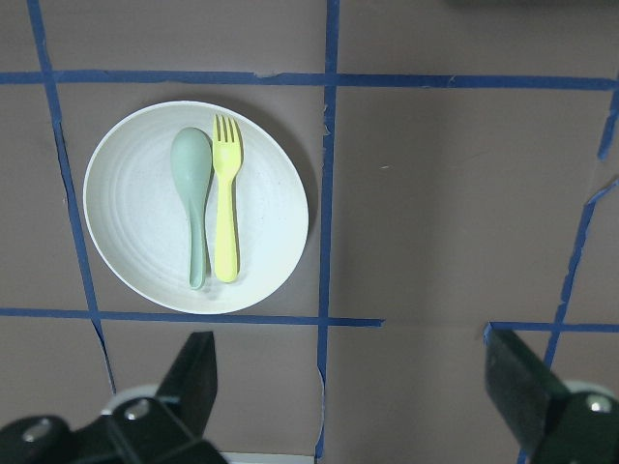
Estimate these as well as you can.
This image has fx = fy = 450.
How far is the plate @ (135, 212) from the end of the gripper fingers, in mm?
318 mm
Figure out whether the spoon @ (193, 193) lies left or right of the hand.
Left
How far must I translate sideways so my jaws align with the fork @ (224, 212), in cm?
10.0 cm to the left
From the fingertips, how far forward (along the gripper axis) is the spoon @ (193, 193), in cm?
24.1 cm
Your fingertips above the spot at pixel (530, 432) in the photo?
Yes
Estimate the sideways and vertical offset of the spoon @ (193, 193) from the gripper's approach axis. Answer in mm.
124 mm to the left, then 21 mm up
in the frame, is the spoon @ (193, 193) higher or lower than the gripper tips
Higher
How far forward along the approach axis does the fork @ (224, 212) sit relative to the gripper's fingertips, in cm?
24.9 cm
